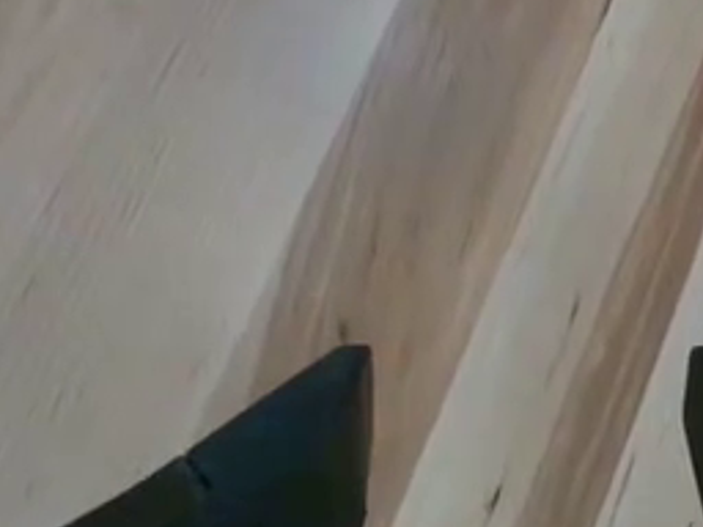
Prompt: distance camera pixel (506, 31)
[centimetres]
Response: 19.2 cm

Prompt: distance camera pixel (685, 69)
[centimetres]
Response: 20.3 cm

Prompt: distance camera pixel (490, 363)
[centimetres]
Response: 18.9 cm

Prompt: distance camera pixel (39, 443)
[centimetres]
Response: 16.8 cm

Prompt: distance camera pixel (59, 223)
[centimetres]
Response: 17.0 cm

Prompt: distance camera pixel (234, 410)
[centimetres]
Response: 17.6 cm

